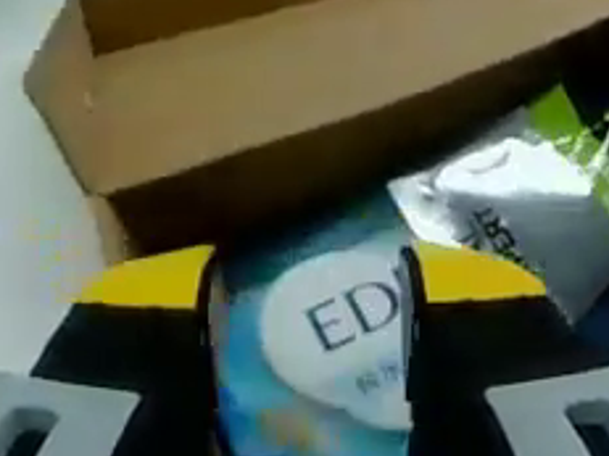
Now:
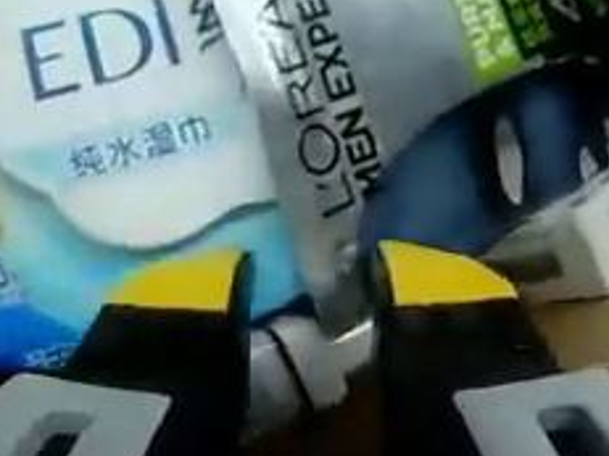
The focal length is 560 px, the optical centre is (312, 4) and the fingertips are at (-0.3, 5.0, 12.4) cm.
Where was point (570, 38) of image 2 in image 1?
out of view
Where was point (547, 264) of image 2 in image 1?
out of view
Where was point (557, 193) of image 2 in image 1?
out of view
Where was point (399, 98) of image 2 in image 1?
[575, 287]
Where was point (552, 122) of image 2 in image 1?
out of view
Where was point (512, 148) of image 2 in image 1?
out of view
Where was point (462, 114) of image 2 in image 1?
out of view
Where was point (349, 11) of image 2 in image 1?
[528, 238]
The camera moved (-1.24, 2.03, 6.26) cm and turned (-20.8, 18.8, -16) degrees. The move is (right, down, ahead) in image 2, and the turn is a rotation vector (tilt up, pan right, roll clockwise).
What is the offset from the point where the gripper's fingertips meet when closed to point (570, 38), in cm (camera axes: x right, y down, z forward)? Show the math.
Match in image 1: out of view, so can't triangulate
Estimated depth ~ 16.6 cm
Right of the camera ~ 8.3 cm
Down from the camera ~ 1.1 cm
Offset = (right, down, depth) - fingertips = (8.3, 1.1, 16.6) - (-0.3, 5.0, 12.4) = (8.6, -3.9, 4.2) cm
If I closed now, would that point be between the fingertips? no
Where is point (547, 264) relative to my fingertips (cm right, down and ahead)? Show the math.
Match in image 1: out of view, so can't triangulate
Estimated depth ~ 13.2 cm
Right of the camera ~ 6.4 cm
Down from the camera ~ 7.2 cm
Offset = (right, down, depth) - fingertips = (6.4, 7.2, 13.2) - (-0.3, 5.0, 12.4) = (6.7, 2.2, 0.8) cm
If I closed now, would that point be between the fingertips? no
